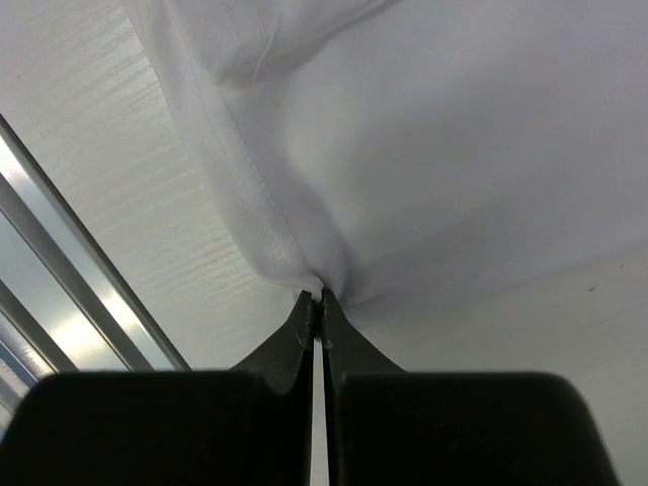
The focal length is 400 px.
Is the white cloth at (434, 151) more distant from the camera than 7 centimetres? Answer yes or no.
yes

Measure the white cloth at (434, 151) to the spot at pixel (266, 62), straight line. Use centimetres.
Close to 6.2 centimetres.

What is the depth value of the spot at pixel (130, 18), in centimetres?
Maybe 12.2 centimetres.

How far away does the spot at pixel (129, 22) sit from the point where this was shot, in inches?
Its depth is about 4.8 inches.

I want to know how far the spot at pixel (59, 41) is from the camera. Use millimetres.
I'd say 125 millimetres.

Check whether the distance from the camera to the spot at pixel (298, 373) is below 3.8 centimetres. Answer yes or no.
no

